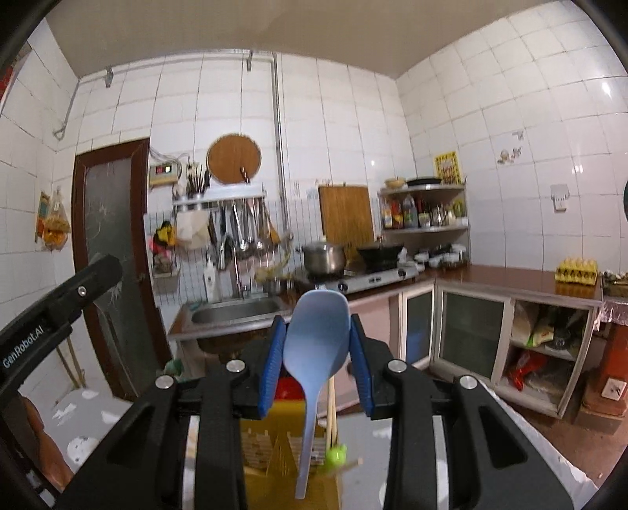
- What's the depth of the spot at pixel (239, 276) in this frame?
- approximately 144.8 centimeters
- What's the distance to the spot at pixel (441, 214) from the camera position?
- approximately 163.2 centimeters
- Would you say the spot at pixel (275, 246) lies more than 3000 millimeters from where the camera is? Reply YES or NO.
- NO
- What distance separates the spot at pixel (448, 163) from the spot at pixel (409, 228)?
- approximately 70.8 centimeters
